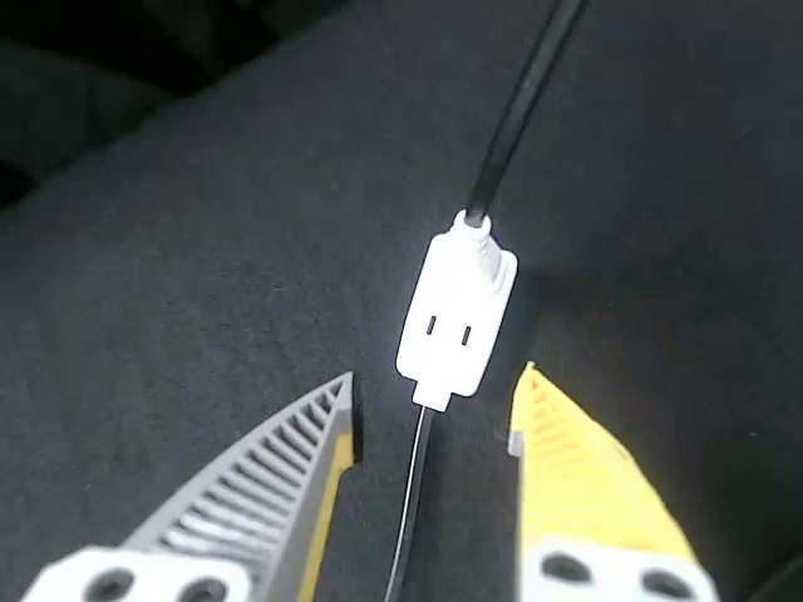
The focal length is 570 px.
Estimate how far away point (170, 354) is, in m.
0.213
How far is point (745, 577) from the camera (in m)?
0.163
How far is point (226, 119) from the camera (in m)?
0.225
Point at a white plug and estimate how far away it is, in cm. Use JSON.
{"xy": [461, 295], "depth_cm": 17.5}
